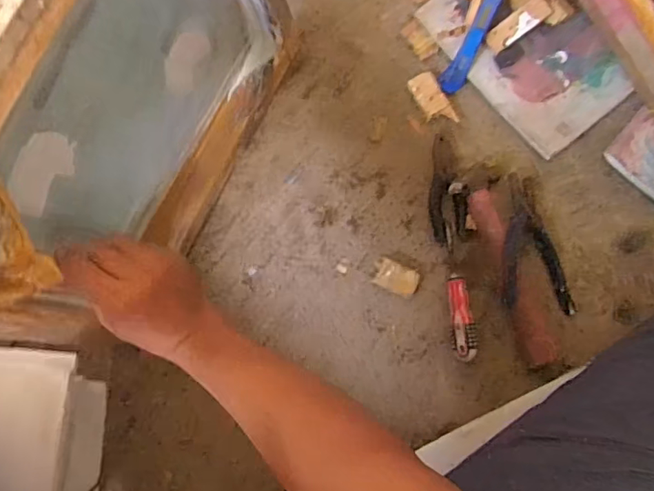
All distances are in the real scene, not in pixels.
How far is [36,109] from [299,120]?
34.0 centimetres

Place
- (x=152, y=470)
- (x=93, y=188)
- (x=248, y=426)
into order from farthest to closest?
(x=152, y=470) > (x=93, y=188) > (x=248, y=426)

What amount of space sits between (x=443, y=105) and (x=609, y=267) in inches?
11.94

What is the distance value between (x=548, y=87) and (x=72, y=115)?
0.577 m

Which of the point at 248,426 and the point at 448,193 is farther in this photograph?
the point at 448,193

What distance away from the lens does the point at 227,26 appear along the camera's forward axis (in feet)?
2.048

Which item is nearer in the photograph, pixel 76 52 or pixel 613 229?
pixel 76 52

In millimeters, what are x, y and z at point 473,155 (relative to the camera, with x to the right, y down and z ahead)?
(195, -118, 702)

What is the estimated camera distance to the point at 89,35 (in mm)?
468

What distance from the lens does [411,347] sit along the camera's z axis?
67.0 centimetres

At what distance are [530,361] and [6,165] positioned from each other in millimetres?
606

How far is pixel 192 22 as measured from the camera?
57.2 cm

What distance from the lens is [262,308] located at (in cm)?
68.1

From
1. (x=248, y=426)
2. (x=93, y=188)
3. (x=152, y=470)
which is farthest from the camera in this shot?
(x=152, y=470)

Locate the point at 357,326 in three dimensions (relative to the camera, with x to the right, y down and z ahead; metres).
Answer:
(0.039, 0.105, 0.678)

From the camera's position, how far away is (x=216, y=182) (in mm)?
687

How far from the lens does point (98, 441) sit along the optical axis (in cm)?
64.4

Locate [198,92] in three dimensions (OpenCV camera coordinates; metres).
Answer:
(-0.152, -0.180, 0.633)

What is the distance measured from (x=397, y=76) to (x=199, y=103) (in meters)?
0.266

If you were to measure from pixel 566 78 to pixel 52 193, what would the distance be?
635 mm

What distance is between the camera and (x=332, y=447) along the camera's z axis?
0.387 m

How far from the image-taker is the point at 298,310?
0.682m

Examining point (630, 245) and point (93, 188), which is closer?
point (93, 188)
